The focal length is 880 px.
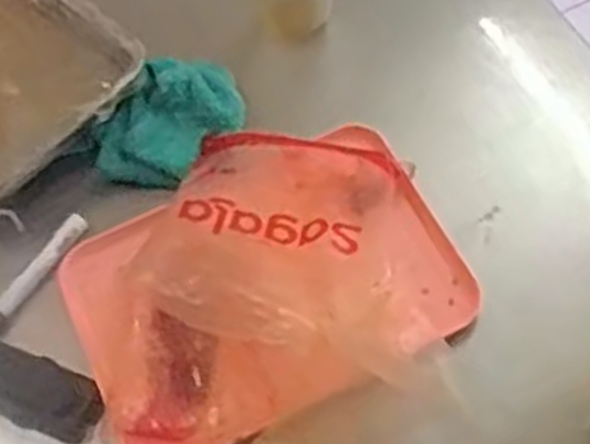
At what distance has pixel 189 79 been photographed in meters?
0.802

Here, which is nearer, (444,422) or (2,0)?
(444,422)

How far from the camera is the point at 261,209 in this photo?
70.5cm

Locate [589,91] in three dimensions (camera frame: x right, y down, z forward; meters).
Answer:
(0.265, -0.118, 0.786)

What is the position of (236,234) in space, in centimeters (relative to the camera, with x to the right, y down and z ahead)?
(-4.6, 1.0, 70.3)

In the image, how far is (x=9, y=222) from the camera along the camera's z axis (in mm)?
785

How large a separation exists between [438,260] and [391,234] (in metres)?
0.044

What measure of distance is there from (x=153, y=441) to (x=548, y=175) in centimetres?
38.7

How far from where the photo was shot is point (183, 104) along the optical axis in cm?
80.0

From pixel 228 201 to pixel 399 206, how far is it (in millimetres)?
138

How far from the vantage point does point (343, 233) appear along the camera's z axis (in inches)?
27.87

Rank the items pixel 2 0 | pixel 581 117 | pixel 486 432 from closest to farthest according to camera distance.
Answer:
pixel 486 432, pixel 581 117, pixel 2 0

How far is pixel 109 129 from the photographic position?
2.655ft

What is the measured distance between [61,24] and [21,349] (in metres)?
0.316

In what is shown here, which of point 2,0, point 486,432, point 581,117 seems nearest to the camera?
point 486,432

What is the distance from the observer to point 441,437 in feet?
2.211

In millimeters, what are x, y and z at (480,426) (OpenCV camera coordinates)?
(143, 157, 674)

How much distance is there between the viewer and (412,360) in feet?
2.259

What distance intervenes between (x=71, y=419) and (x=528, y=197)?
41.2 cm

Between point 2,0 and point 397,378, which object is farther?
point 2,0

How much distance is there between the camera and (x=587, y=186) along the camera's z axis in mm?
733

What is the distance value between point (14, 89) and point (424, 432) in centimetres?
46.7

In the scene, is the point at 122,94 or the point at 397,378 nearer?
the point at 397,378
